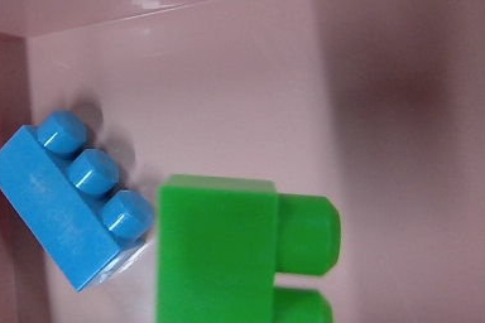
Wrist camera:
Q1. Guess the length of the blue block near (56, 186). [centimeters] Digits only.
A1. 9.7

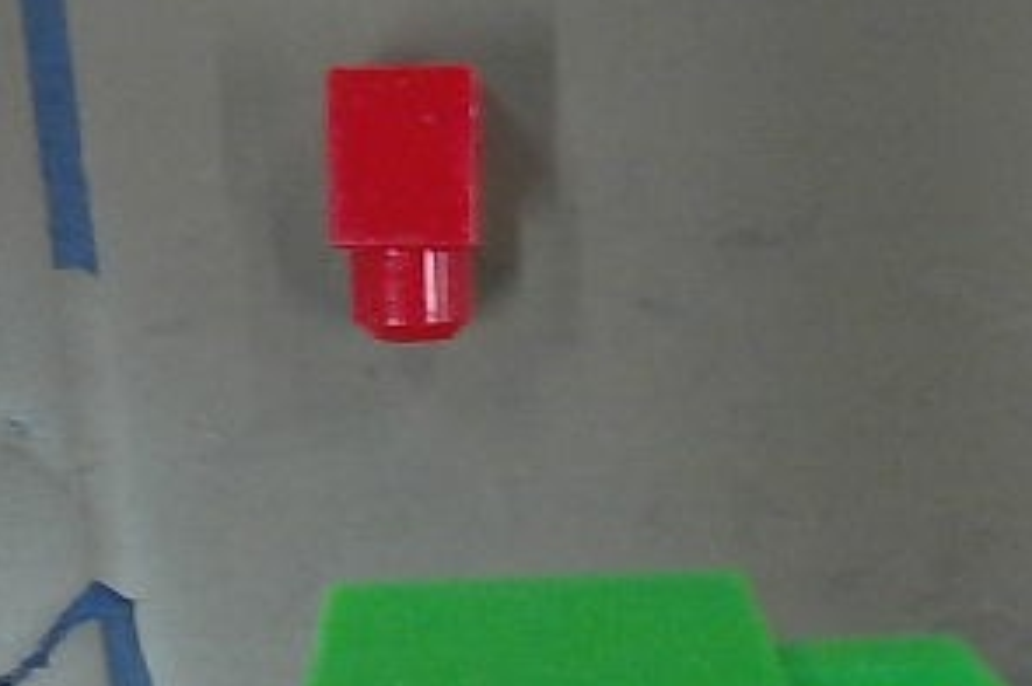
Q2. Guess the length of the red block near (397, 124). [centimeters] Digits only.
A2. 5.7

